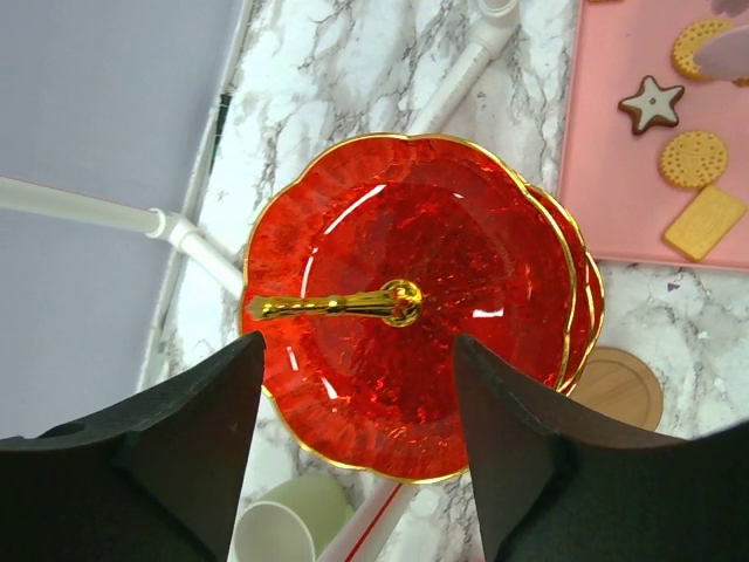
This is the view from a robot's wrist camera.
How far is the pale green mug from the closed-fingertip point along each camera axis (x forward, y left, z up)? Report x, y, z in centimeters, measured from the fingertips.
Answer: [25.6, 5.5, -17.9]
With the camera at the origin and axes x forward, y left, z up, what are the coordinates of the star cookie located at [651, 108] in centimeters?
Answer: [38.6, -23.2, 15.2]
